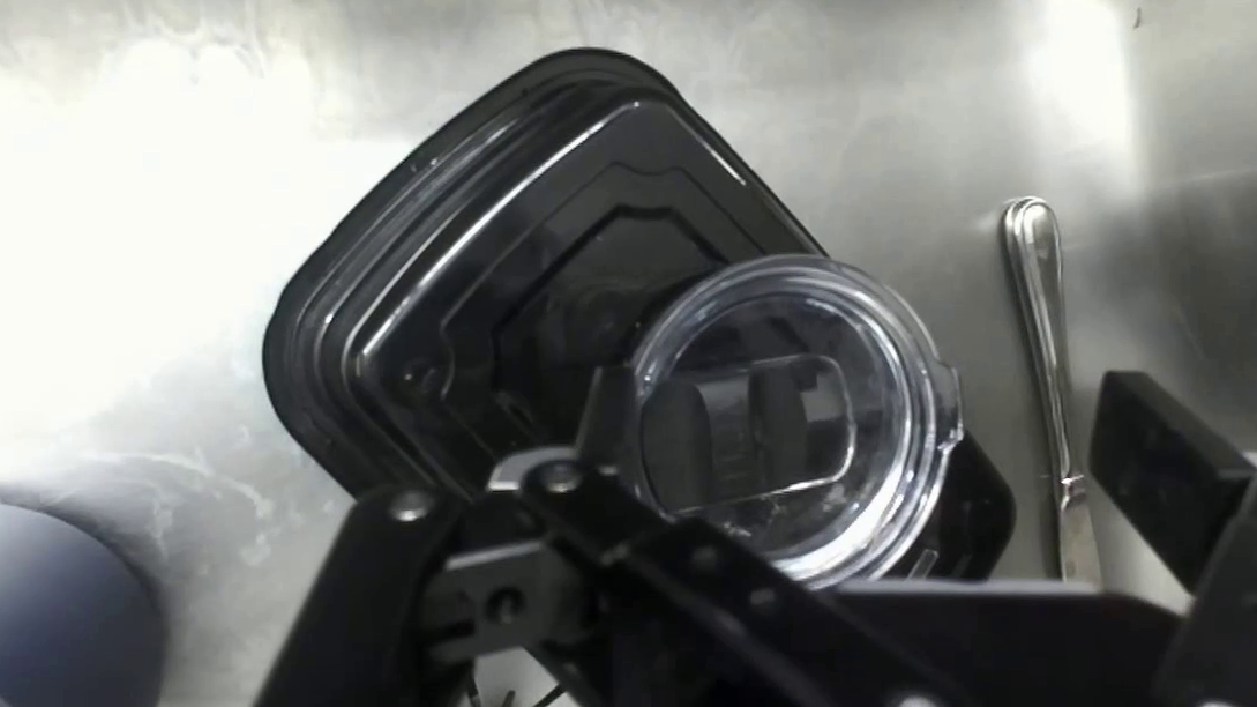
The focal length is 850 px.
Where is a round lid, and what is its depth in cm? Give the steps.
Position in the image: (799, 393)
Edges: (648, 333), (938, 482)
Size in the image = sqrt((938 - 648)**2 + (482 - 333)**2) = 326 px
Actual size ~ 8.7 cm
Depth = focal length * actual size / size in the image = 850 * 8.7 / 326 = 22.7 cm
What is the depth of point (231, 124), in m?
0.225
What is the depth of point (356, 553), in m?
0.098
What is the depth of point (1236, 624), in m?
0.080
